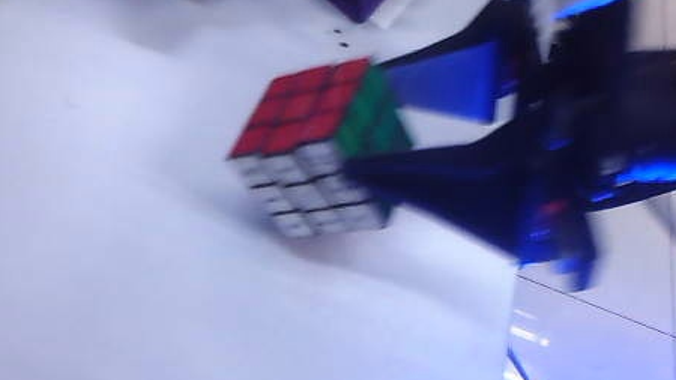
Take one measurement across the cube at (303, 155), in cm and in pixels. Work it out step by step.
True size: about 8.2 cm
Opposite edges: (235, 168), (408, 136)
Size in the image = sqrt((408 - 235)^2 + (168 - 136)^2) = 176 px
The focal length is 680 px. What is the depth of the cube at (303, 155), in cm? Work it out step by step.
Depth = focal length * true size / size in the image = 680 * 8.2 / 176 = 31.7 cm
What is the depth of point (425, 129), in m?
0.439
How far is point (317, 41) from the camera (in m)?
0.447
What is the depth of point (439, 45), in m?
0.329
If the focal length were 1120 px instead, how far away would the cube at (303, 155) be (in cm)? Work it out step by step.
Depth = focal length * true size / size in the image = 1120 * 8.2 / 176 = 52.2 cm
